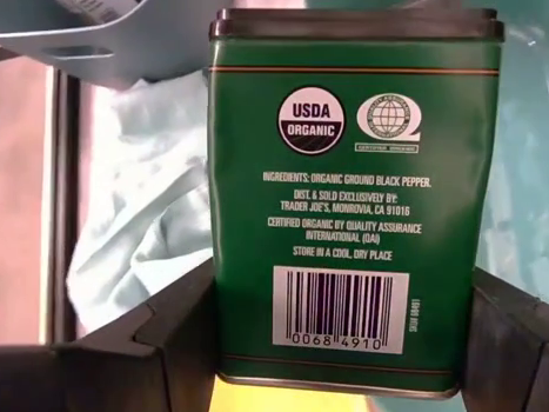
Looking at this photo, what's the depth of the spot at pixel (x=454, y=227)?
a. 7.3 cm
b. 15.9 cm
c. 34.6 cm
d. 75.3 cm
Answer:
a
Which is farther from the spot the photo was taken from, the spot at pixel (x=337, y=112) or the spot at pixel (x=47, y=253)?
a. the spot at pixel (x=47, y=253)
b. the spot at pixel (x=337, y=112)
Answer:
a
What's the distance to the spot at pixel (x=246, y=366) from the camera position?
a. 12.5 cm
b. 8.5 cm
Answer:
b
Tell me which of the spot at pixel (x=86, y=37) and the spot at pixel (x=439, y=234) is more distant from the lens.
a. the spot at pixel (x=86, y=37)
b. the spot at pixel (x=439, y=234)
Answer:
a
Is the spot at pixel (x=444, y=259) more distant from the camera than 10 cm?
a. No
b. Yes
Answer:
a
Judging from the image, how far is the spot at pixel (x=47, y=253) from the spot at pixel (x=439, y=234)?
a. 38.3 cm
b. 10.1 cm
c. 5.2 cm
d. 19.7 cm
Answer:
a
